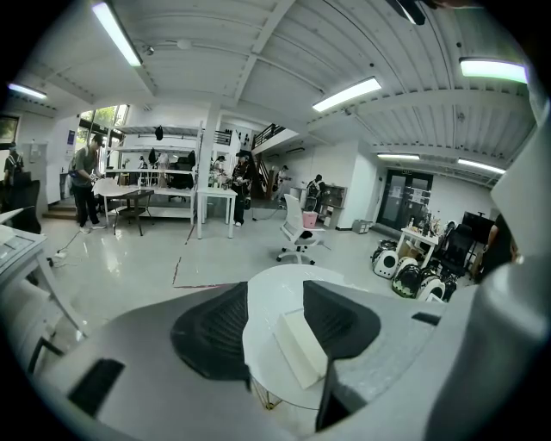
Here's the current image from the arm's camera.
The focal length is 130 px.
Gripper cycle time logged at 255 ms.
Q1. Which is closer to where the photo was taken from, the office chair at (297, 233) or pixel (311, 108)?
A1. The office chair at (297, 233)

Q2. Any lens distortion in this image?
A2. yes, strong fisheye with dark corners

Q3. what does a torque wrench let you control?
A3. how tightly a fastener is turned

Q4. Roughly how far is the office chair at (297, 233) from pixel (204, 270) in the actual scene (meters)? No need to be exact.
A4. 1.1 m

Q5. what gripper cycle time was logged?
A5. The logged gripper cycle time was 255 ms.

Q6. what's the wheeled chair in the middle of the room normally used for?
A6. sitting at a desk

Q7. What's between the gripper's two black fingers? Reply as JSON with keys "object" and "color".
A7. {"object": "rectangular block or box", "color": "white"}

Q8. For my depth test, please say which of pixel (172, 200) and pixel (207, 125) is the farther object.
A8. Pixel (172, 200)

